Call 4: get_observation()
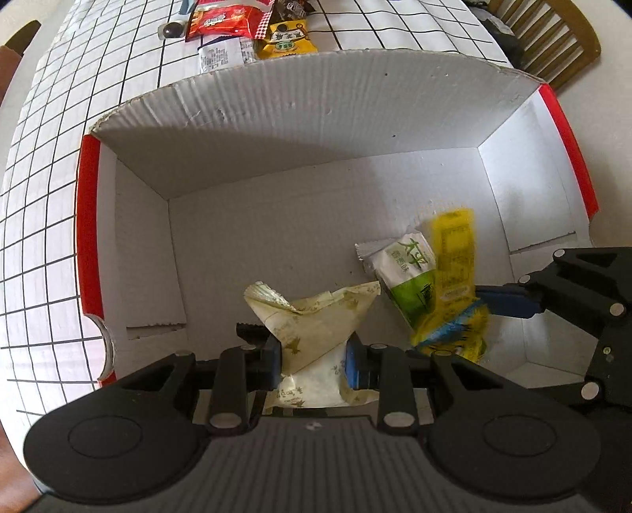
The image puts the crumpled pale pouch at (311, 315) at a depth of 129 millimeters.
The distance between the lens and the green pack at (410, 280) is 185 millimeters.
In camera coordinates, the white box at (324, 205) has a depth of 212 millimeters.
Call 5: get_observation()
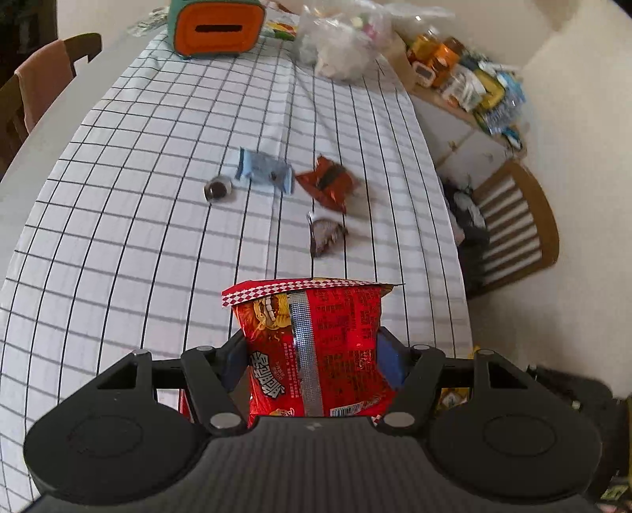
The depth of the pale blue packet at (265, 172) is 389 millimeters.
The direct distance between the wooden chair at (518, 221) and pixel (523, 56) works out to 728 millimeters.
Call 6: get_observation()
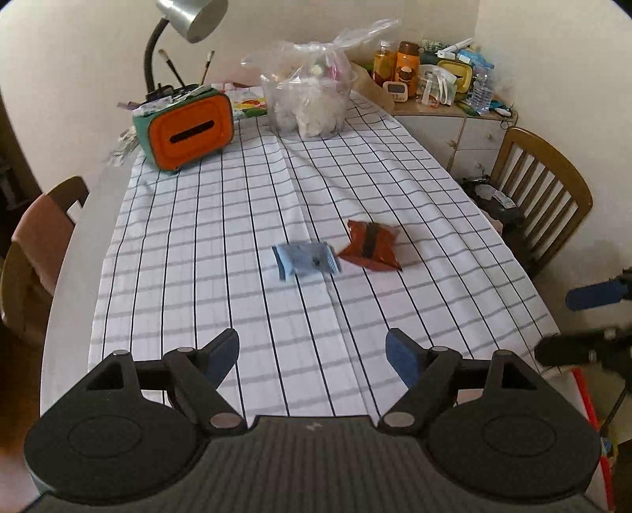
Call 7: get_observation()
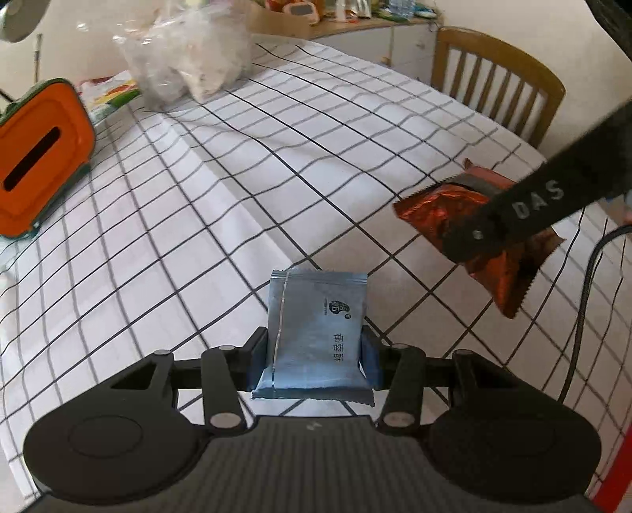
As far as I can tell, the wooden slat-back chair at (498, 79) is 663 millimeters from the camera.
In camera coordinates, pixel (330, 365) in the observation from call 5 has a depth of 134 millimeters.
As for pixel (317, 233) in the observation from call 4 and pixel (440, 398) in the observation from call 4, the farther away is pixel (317, 233) in the observation from call 4.
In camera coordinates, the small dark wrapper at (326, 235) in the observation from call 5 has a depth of 367 millimeters.
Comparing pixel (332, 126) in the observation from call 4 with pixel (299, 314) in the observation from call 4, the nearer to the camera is pixel (299, 314) in the observation from call 4.
